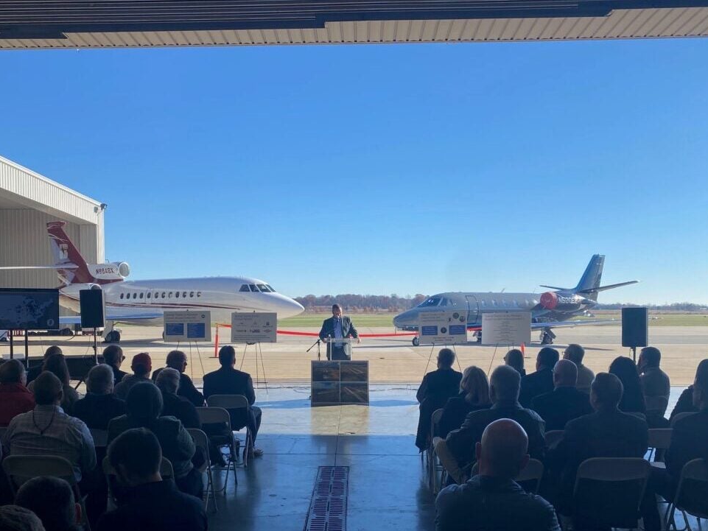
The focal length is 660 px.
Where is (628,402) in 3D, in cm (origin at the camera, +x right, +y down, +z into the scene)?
(233, 116, 571)

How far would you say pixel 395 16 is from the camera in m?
6.74

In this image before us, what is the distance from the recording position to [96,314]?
31.5 feet

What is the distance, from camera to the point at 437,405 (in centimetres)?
617

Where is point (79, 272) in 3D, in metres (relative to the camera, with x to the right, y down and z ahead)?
(-13.01, 0.32, 30.89)

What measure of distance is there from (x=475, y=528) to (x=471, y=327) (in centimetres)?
2462

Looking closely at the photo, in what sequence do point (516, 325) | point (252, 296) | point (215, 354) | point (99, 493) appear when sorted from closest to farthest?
1. point (99, 493)
2. point (516, 325)
3. point (215, 354)
4. point (252, 296)

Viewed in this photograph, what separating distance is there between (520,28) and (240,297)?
2210 centimetres

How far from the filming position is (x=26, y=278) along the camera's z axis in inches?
1377

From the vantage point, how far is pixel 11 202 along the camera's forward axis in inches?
1313

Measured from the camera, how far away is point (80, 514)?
2.95m

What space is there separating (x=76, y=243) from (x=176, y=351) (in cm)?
3188

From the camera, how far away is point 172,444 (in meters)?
4.03

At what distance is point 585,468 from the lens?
3631 mm

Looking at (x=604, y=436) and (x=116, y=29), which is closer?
(x=604, y=436)

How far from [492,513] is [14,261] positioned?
38684mm

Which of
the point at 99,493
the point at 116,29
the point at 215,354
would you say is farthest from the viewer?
the point at 215,354

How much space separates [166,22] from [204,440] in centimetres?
447

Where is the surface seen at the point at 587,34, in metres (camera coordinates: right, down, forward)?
(2.61, -2.59, 7.52)

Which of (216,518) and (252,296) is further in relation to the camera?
(252,296)

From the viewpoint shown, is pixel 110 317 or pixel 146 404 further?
pixel 110 317

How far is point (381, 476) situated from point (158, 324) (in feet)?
80.2

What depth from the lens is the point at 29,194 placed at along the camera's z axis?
97.8ft
